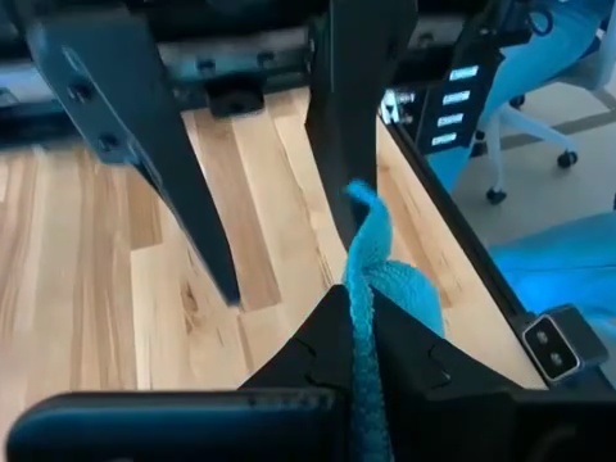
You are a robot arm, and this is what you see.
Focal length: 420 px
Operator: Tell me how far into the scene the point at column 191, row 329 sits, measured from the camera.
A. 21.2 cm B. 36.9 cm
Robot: B. 36.9 cm
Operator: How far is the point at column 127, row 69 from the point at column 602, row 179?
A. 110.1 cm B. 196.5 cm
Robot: B. 196.5 cm
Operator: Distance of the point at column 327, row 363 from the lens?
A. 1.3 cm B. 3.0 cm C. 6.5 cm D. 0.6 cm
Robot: C. 6.5 cm
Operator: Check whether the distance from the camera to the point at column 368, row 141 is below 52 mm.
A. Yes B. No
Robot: B. No
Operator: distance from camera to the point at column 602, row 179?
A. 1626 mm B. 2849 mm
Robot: A. 1626 mm
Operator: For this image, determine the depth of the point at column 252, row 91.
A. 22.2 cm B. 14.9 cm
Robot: B. 14.9 cm
